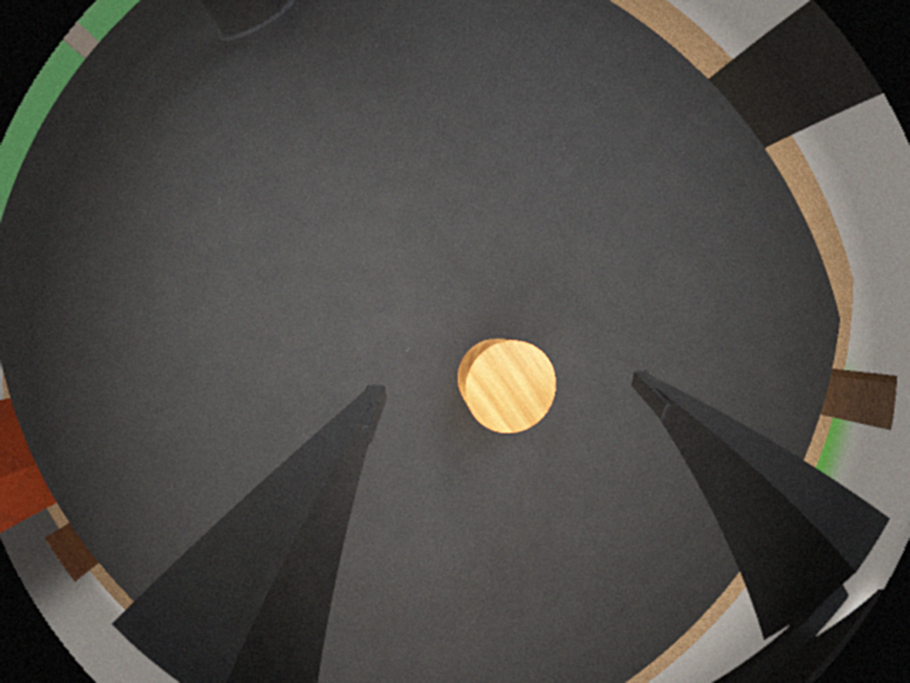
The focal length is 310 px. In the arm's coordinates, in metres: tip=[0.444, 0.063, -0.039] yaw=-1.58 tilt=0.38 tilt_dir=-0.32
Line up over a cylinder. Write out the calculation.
Cylinder: at (506, 384)
Where the gripper would land: (503, 379)
Gap right in the picture ≈ 0.002 m
Gap up in the picture ≈ -0.003 m
Picture right, in the arm's axes = (cos(yaw), sin(yaw)) = (cos(-1.58), sin(-1.58)) = (-0.009, -1.000)
Picture up, in the arm's axes = (-sin(yaw), cos(yaw)) = (1.000, -0.009)
Move = gap right × picture right + gap up × picture up = 0.002 × (-0.009, -1.000) + (-0.003) × (1.000, -0.009) = (-0.003, -0.002) m
Goal = tip + move = (0.444, 0.063) + (-0.003, -0.002) = (0.441, 0.061) m
Distance to move = √((-0.003)² + (-0.002)²) = 0.004 m
Lined up before the move (within 0.02 m)? 0.004 < 0.02, so yes
